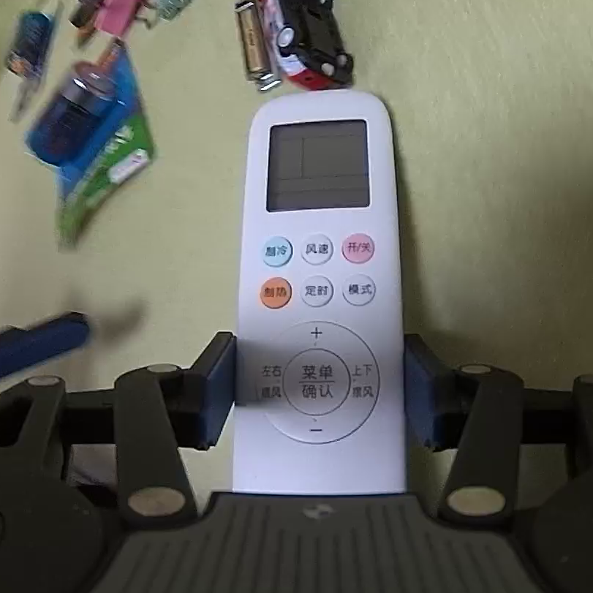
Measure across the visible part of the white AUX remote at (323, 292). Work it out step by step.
Real size ≈ 4.2 cm
Edge pixels: (239, 292), (401, 292)
Apparent size = 401 - 239 = 162 px
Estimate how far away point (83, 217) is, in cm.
27.9
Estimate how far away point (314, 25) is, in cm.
18.6
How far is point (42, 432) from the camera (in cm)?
7.0
